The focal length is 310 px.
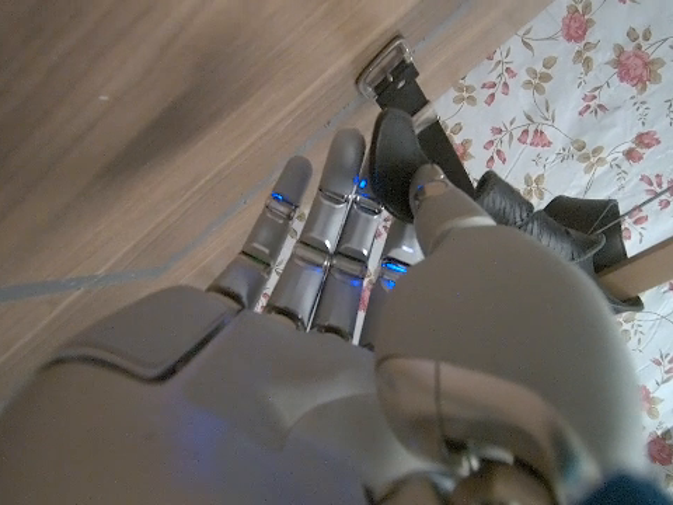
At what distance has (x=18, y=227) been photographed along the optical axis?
16.6cm

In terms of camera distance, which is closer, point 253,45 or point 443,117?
point 253,45

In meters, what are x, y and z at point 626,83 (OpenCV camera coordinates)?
(0.509, -0.273, 0.541)

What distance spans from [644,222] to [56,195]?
796 mm

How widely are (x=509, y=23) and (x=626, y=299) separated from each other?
41.1 centimetres

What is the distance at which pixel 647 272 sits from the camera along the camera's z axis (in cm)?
26.4

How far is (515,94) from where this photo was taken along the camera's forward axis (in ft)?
1.848

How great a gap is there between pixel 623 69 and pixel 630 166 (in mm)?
155

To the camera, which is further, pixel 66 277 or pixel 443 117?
pixel 443 117

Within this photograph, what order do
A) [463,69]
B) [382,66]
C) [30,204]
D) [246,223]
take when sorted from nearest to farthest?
[30,204] < [382,66] < [246,223] < [463,69]

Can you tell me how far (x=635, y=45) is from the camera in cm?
53.7

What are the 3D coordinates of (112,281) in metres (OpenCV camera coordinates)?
(-0.206, 0.025, 0.293)

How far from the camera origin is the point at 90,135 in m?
0.148

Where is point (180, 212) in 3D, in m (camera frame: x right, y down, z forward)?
(-0.132, -0.031, 0.269)

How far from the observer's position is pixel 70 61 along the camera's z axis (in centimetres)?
11.7

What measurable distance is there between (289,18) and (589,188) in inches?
24.41

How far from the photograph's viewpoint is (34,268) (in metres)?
0.201

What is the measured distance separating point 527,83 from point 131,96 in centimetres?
64.0

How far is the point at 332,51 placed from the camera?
220 mm

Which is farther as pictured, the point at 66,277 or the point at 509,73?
the point at 509,73

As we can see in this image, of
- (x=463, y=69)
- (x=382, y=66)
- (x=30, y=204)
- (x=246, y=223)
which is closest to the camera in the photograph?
(x=30, y=204)

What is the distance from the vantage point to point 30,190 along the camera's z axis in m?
0.150

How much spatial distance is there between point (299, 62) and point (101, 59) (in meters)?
0.114
